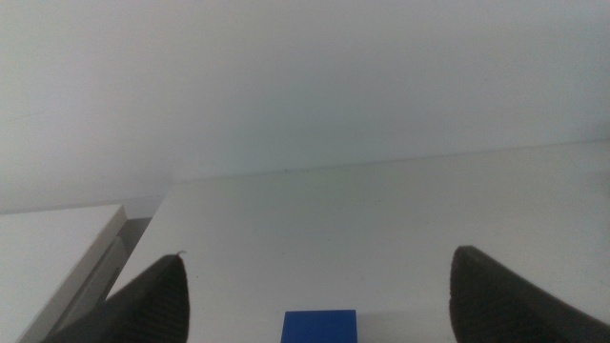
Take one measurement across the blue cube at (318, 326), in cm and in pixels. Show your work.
True size: about 4.9 cm
Endpoints: (283, 326), (355, 326)
Apparent size = 355 - 283 = 72 px
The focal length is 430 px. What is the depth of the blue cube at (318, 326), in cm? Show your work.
Depth = focal length * true size / apparent size = 430 * 4.9 / 72 = 29.3 cm
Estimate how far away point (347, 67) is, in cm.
57.9
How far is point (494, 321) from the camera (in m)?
0.095
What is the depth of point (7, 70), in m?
0.576
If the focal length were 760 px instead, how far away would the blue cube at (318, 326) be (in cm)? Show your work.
Depth = focal length * true size / apparent size = 760 * 4.9 / 72 = 51.7 cm
